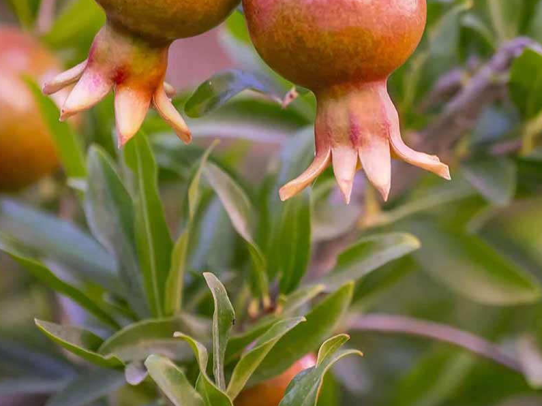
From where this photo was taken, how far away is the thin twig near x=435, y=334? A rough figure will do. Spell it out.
Four hundred ninety-nine millimetres.
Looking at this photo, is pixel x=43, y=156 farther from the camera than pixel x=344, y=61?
Yes.
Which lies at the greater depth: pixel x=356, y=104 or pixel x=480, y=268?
Pixel x=480, y=268.
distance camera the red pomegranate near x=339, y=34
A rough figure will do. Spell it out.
Three hundred thirty-five millimetres.
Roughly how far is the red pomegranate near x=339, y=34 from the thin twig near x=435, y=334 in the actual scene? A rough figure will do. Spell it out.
One hundred ninety millimetres.
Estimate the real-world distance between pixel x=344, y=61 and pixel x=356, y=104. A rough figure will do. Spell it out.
Twelve millimetres.
